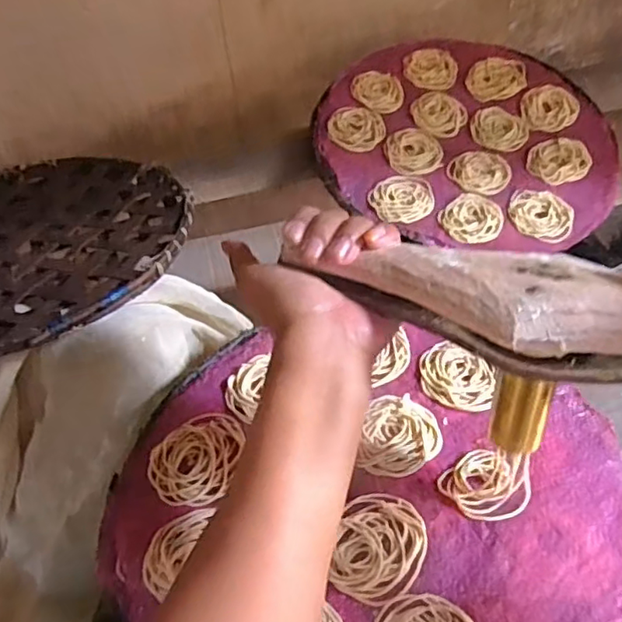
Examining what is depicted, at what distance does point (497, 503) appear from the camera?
0.389 m

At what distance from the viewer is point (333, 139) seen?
75.3cm

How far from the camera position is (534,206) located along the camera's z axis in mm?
690

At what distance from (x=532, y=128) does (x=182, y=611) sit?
70.5cm

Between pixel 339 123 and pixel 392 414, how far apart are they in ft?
1.423

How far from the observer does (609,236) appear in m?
1.167

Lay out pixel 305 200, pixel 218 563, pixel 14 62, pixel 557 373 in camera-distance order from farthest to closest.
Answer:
pixel 305 200, pixel 14 62, pixel 557 373, pixel 218 563

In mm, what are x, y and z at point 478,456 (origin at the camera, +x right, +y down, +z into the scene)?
(123, 107, 426)

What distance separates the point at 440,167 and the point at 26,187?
48.4cm

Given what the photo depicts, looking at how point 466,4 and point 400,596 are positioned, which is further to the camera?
point 466,4

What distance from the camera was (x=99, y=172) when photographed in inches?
29.01

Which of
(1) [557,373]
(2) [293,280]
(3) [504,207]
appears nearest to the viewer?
(1) [557,373]

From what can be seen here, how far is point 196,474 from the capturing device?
1.416 ft

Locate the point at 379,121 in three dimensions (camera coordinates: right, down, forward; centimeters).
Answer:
(8.4, -22.7, 77.0)

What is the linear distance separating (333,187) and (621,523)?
477 mm

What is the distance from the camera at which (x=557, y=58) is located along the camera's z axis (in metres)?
1.058

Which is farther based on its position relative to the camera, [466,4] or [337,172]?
[466,4]

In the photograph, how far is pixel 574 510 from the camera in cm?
38.0

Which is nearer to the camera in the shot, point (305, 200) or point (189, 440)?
point (189, 440)

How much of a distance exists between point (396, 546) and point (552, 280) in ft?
0.651

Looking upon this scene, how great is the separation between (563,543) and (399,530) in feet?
0.344

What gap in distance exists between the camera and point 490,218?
682 millimetres

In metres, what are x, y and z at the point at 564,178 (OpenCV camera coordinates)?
(0.292, -0.148, 0.709)
